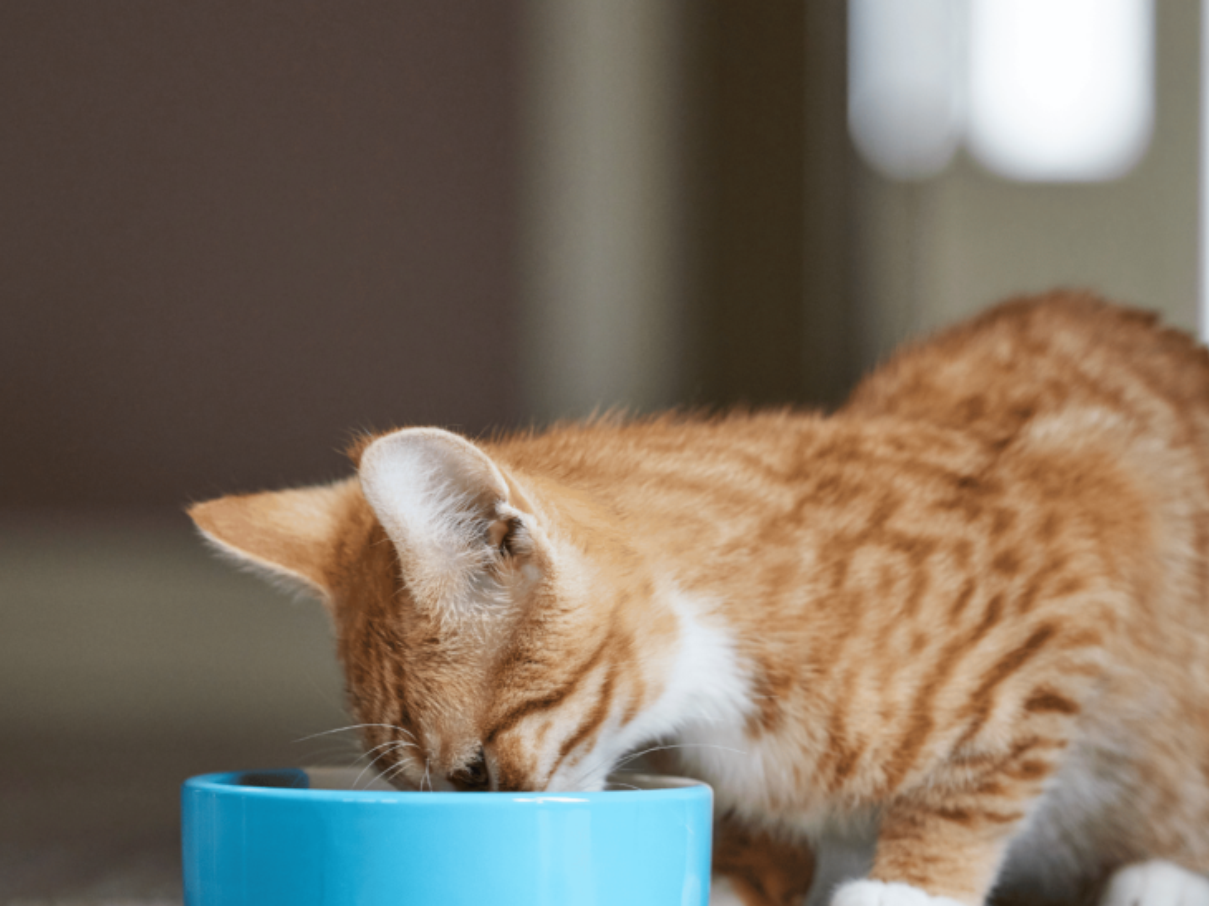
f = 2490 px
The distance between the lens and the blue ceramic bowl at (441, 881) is 582 millimeters.
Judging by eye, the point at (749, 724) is 670 millimeters from the camera.
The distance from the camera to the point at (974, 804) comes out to 672 millimeters.
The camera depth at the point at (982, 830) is 674 millimeters.
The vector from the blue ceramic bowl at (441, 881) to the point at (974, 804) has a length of 162 millimeters.
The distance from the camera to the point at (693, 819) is 615 millimeters.
